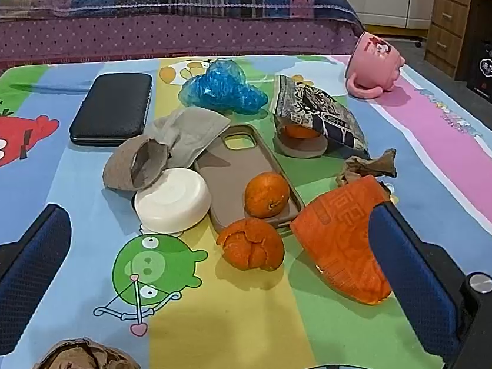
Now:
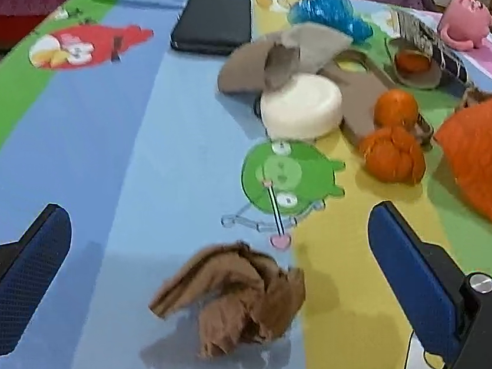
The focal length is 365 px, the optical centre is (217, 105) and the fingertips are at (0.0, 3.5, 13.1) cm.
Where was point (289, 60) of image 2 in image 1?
[161, 154]
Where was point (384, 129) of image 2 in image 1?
[242, 221]
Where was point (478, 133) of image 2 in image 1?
[334, 219]
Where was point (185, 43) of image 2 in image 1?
[82, 137]
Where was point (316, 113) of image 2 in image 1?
[182, 208]
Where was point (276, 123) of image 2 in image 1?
[147, 220]
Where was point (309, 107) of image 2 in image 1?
[175, 202]
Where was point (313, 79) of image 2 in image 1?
[183, 172]
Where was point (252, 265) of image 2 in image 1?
[90, 356]
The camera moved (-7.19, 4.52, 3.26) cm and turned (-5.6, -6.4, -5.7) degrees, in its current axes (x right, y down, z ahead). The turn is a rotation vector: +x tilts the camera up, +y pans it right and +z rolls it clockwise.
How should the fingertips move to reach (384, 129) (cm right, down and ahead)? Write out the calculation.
In image 1: (242, 221)
Lens distortion: too large to triangulate
Estimated depth ≈ 21.7 cm
Right of the camera ≈ 10.7 cm
Down from the camera ≈ 1.6 cm
From the fingertips = (right, down, depth) - fingertips = (10.7, 1.6, 21.7) - (0.0, 3.5, 13.1) = (10.7, -1.9, 8.6) cm
Between the fingers? no
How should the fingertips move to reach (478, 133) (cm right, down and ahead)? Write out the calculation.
In image 1: (334, 219)
Lens distortion: too large to triangulate
Estimated depth ≈ 19.0 cm
Right of the camera ≈ 16.8 cm
Down from the camera ≈ 1.8 cm
From the fingertips = (right, down, depth) - fingertips = (16.8, 1.8, 19.0) - (0.0, 3.5, 13.1) = (16.8, -1.7, 5.9) cm
Between the fingers? no
